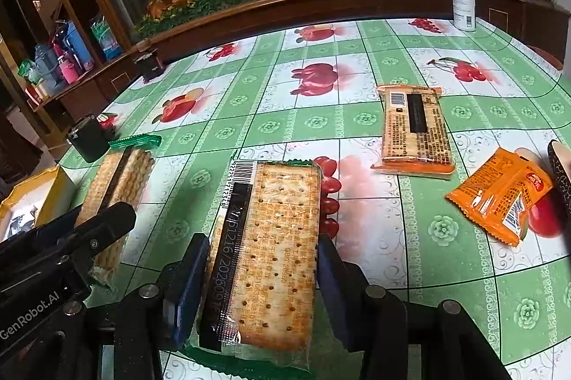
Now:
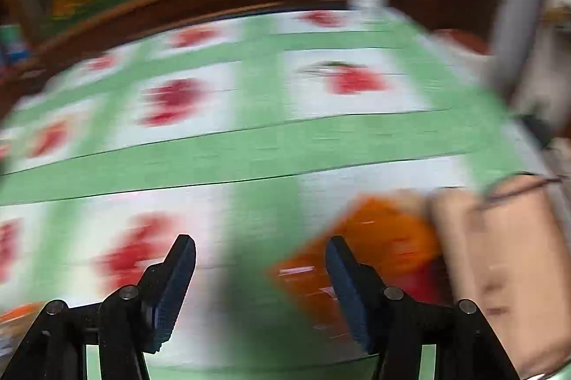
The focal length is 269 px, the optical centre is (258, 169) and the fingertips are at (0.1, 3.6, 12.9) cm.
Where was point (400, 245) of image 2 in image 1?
[534, 179]
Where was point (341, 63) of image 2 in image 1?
[456, 59]
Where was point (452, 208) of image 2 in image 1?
[562, 160]
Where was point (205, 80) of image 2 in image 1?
[344, 65]
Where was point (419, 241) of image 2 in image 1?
[545, 179]
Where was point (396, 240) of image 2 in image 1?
[532, 175]
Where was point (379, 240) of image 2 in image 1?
[520, 175]
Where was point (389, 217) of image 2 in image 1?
[522, 161]
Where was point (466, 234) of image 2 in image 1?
out of view
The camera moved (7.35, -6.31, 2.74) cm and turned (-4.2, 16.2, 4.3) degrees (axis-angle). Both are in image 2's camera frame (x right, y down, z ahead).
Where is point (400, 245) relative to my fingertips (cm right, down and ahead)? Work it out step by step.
Same point in image 1: (534, 179)
Lens distortion: too large to triangulate
Estimated depth ~ 14.2 cm
Right of the camera ~ 8.6 cm
Down from the camera ~ 4.6 cm
Offset = (right, down, depth) - fingertips = (8.6, 4.6, 14.2) - (0.1, 3.6, 12.9) = (8.5, 1.0, 1.3) cm
Would closing now pinch that exact spot? no
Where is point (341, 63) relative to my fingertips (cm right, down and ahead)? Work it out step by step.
Same point in image 1: (456, 59)
Lens distortion: too large to triangulate
Estimated depth ~ 29.9 cm
Right of the camera ~ 10.2 cm
Down from the camera ~ -12.9 cm
Offset = (right, down, depth) - fingertips = (10.2, -12.9, 29.9) - (0.1, 3.6, 12.9) = (10.1, -16.5, 17.0) cm
Would closing now pinch that exact spot? no
